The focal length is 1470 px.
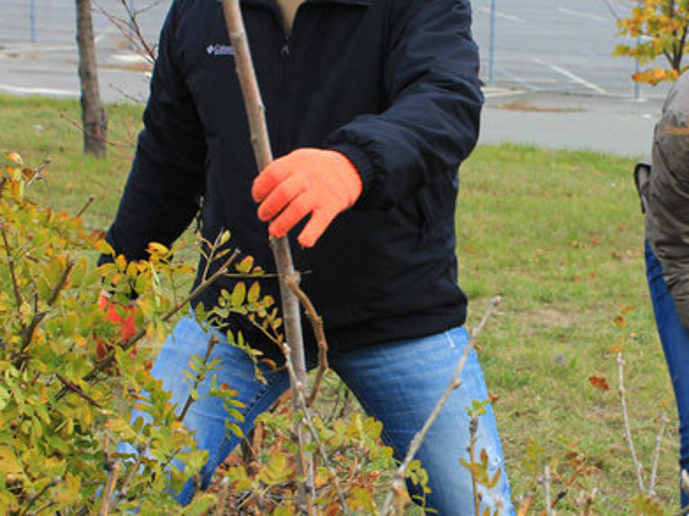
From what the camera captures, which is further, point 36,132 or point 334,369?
point 36,132

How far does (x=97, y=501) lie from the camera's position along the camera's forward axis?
1.97m

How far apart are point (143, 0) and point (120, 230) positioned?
21.9 m

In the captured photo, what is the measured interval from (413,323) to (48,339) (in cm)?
90

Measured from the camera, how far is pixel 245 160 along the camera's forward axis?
2.81m

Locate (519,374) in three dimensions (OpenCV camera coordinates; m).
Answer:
(0.68, 0.45, 5.69)

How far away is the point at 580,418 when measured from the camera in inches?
204

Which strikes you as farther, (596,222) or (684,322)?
(596,222)

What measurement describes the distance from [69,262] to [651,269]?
172 centimetres

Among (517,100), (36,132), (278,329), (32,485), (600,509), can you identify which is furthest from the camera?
(517,100)

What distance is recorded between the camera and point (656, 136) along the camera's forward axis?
3186mm

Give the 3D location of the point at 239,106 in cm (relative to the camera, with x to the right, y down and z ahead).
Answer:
(-19, -28, 280)

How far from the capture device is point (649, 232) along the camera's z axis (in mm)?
3229

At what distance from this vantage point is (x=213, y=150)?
9.45ft

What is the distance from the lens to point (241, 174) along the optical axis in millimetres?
2826

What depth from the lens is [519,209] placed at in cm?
905

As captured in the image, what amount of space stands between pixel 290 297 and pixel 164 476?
1.20ft

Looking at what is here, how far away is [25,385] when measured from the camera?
2.06m

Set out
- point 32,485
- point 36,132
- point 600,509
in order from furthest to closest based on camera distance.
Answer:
point 36,132 → point 600,509 → point 32,485

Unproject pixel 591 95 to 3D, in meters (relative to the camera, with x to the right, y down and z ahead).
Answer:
(3.23, -2.14, 19.13)

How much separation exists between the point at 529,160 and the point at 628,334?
5.40 m

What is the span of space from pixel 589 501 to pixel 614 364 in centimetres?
430

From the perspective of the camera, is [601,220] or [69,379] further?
[601,220]
